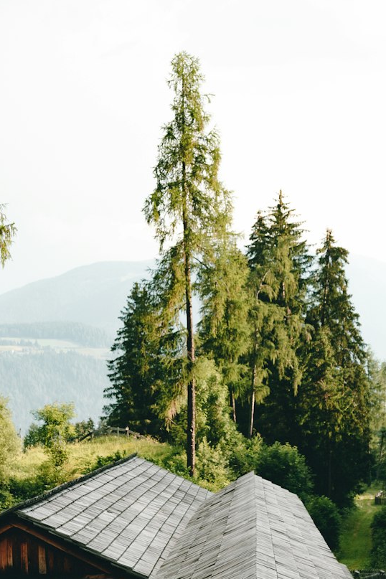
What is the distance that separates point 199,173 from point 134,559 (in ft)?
55.4

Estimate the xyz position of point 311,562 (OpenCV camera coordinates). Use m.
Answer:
(1.68, 3.89, 9.76)

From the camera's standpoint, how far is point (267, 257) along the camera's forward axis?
127 feet

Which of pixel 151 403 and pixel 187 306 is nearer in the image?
pixel 187 306

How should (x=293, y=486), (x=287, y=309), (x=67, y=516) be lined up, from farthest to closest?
(x=287, y=309) → (x=293, y=486) → (x=67, y=516)

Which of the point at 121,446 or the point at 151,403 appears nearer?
the point at 121,446

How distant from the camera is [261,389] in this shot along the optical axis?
1447 inches

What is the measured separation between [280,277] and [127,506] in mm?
25553

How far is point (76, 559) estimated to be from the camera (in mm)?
11349

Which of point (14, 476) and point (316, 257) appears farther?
point (316, 257)

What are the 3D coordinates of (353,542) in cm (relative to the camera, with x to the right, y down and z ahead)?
(855, 1347, 3658)

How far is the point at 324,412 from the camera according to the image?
37257mm

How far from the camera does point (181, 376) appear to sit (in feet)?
85.2

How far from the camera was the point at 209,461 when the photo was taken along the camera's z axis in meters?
27.6

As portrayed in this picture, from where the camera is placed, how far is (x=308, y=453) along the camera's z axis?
39.3 metres

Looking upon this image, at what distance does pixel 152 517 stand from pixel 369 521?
99.4 ft

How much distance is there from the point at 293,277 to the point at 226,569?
31.4 meters

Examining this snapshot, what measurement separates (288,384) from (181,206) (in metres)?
16.8

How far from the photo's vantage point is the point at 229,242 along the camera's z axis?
2692 cm

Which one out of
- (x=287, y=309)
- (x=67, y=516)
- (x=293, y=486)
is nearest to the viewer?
(x=67, y=516)

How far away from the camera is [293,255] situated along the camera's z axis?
42187 millimetres

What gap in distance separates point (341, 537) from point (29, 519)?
2903 centimetres

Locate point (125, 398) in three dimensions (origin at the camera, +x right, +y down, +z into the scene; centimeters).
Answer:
(-437, 714, 4544)
